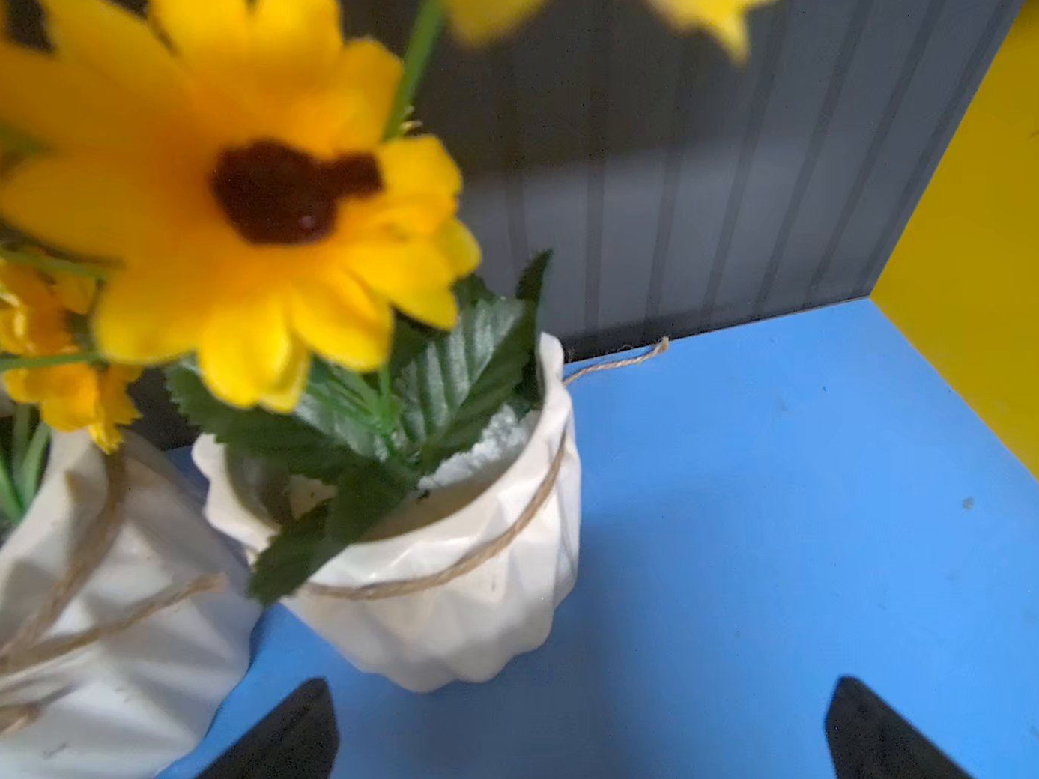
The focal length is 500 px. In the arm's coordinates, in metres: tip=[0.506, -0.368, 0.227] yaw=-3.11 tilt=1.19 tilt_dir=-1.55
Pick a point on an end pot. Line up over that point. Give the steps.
End pot: at (452, 590)
Spot straight below the gripper: (572, 760)
Offset right in the image ~ -0.027 m
Offset up in the image ~ 0.020 m
Image right, in the arm's axes = (cos(yaw), sin(yaw)) = (cos(-3.11), sin(-3.11)) = (-1.000, -0.032)
Image up, in the arm's axes = (-sin(yaw), cos(yaw)) = (0.032, -1.000)
Move = offset right * image right + offset up * image up = -0.027 * (-1.000, -0.032) + 0.020 * (0.032, -1.000) = (0.028, -0.019) m
New position = tip + move = (0.506, -0.368) + (0.028, -0.019) = (0.534, -0.387) m
Distance to move = sqrt(0.028**2 + (-0.019)**2) = 0.034 m
Lined up before moving (within 0.02 m)? 0.034 >= 0.02, so no
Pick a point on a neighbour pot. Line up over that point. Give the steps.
Neighbour pot: at (55, 652)
Spot straight below the gripper: (572, 760)
Offset right in the image ~ -0.102 m
Offset up in the image ~ 0.007 m
Image right, in the arm's axes = (cos(yaw), sin(yaw)) = (cos(-3.11), sin(-3.11)) = (-1.000, -0.032)
Image up, in the arm's axes = (-sin(yaw), cos(yaw)) = (0.032, -1.000)
Move = offset right * image right + offset up * image up = -0.102 * (-1.000, -0.032) + 0.007 * (0.032, -1.000) = (0.102, -0.004) m
New position = tip + move = (0.506, -0.368) + (0.102, -0.004) = (0.608, -0.372) m
Distance to move = sqrt(0.102**2 + (-0.004)**2) = 0.102 m
Lined up before moving (within 0.02 m)? 0.102 >= 0.02, so no
